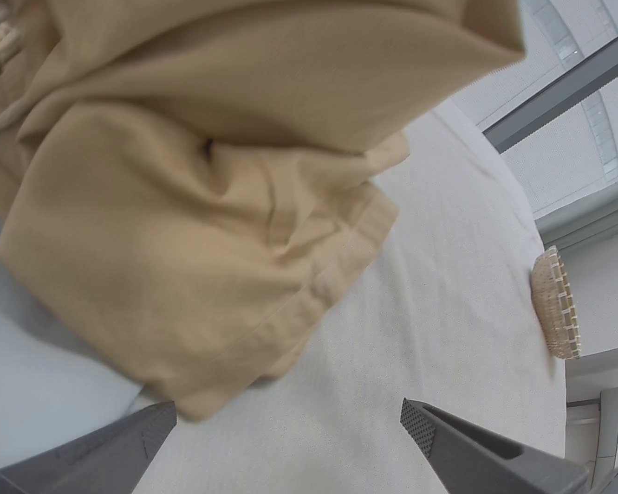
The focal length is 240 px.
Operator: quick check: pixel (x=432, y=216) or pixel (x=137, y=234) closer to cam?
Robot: It looks like pixel (x=137, y=234) is nearer.
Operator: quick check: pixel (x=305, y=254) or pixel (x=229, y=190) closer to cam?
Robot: It looks like pixel (x=229, y=190) is nearer.
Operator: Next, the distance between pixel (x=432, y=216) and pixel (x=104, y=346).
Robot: 12.0 inches
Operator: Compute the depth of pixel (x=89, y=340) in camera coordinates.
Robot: About 2.4 inches.
